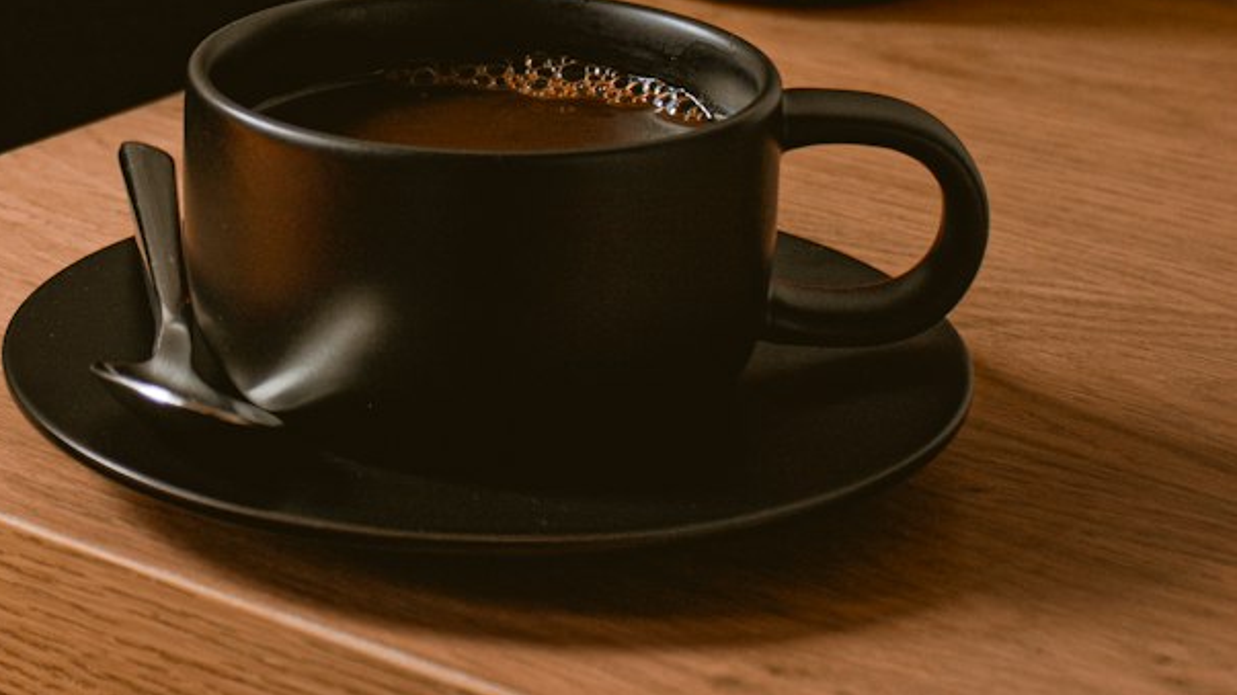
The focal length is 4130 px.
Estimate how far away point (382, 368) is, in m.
0.641
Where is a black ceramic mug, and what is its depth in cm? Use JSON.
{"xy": [522, 226], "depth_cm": 62.6}
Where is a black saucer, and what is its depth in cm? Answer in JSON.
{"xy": [548, 509], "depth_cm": 63.7}
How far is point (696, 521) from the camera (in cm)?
63.0
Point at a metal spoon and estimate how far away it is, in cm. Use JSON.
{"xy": [171, 306], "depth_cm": 68.8}
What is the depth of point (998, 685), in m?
0.610
